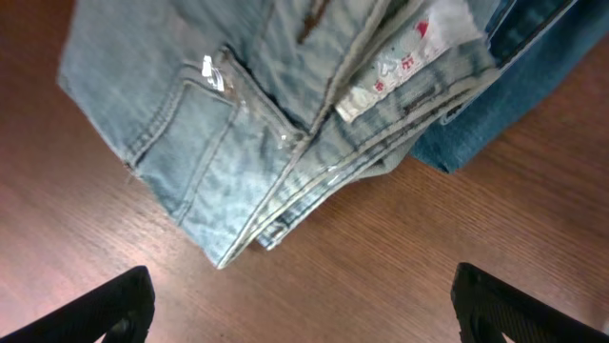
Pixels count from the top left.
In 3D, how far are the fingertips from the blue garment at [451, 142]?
102 millimeters
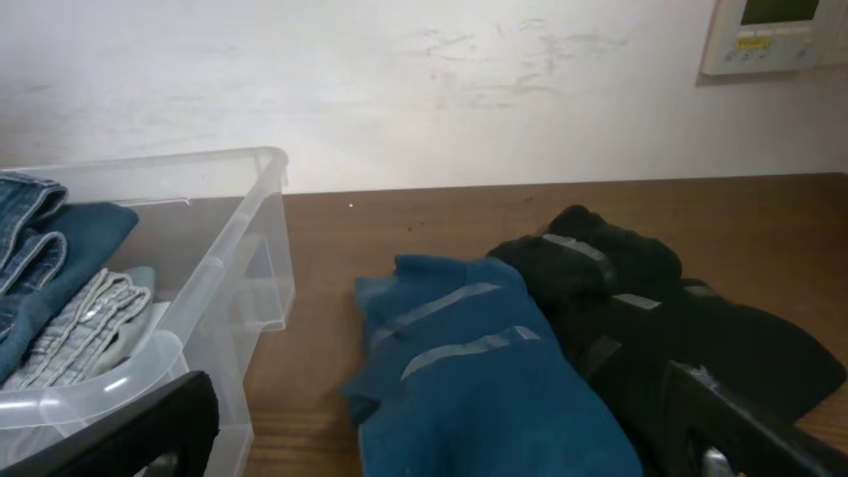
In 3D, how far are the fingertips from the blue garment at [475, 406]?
116 millimeters
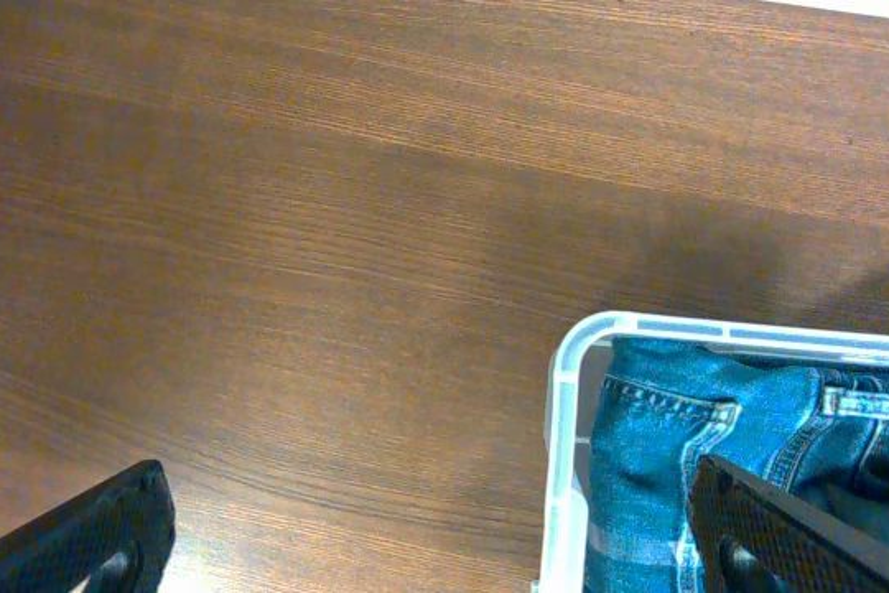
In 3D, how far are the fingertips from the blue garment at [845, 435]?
265 millimeters
